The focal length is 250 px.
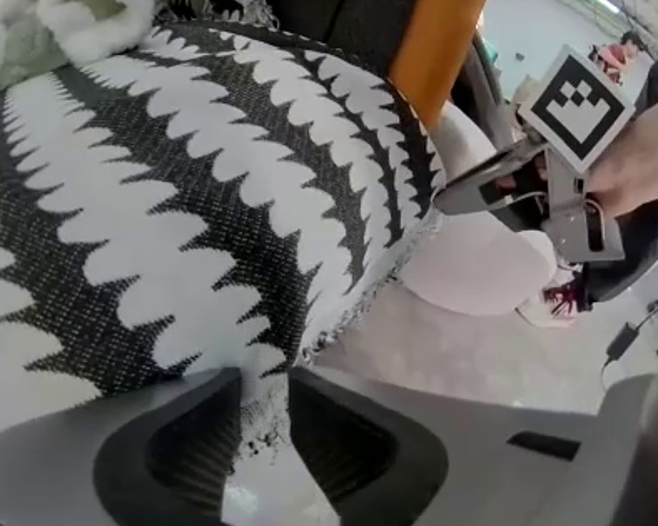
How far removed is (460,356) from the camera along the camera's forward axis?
0.578 meters

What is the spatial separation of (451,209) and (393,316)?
350mm

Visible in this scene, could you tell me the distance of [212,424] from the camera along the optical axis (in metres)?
0.077

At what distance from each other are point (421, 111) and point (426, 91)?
21 mm

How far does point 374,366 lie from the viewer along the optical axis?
20.60 inches

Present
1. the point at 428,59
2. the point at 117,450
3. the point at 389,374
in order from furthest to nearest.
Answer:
the point at 389,374 > the point at 428,59 > the point at 117,450

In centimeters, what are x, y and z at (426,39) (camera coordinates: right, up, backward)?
(9.9, 19.4, -18.0)

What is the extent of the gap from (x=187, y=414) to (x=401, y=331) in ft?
1.785

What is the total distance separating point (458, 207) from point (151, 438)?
285mm

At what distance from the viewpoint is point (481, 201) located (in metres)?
0.224

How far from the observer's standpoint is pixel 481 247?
431mm

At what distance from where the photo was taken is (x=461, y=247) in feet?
1.468

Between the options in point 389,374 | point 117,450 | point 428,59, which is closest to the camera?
point 117,450

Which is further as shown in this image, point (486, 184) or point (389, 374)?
point (389, 374)

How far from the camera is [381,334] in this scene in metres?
0.546

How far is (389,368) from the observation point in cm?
53.1

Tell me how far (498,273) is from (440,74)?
0.381 metres

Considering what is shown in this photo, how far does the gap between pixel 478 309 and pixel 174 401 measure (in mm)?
621

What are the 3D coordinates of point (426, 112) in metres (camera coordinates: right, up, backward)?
(0.106, 0.150, -0.237)

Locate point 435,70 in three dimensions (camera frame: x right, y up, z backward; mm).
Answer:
(109, 176, -203)

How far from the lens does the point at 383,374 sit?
1.719ft

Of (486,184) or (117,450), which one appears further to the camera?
(486,184)
